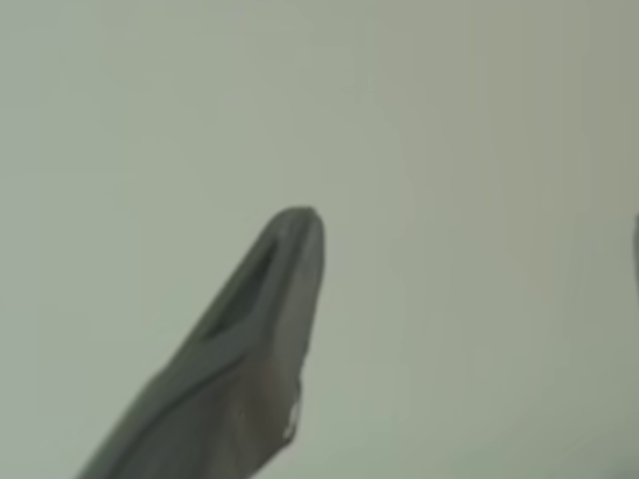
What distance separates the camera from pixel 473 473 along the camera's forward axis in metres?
0.962

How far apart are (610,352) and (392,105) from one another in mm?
398

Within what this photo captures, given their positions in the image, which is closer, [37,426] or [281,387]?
[281,387]

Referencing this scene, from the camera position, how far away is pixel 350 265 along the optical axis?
78.9 cm

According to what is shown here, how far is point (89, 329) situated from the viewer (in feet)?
2.672

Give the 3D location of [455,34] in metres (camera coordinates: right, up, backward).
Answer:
(0.116, 0.176, -0.665)

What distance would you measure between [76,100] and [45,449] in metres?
0.400

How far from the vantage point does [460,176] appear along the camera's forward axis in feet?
2.430

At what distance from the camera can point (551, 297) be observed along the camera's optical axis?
0.824 metres

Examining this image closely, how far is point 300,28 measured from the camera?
2.164 feet

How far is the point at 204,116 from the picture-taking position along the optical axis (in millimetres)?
698

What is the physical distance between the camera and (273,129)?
0.708 m

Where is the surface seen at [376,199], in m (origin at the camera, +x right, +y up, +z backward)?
(0.054, 0.038, -0.751)

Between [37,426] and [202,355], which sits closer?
[202,355]

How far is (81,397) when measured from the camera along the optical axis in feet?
2.823

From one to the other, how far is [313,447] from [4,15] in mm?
542

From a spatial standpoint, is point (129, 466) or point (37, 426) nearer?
point (129, 466)

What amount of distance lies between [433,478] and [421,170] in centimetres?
41.9

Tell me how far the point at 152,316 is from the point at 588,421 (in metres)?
0.511

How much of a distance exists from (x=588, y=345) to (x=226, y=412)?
0.842 m

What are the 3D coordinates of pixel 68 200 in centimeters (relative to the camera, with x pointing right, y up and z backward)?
(-21.6, 3.5, -73.5)
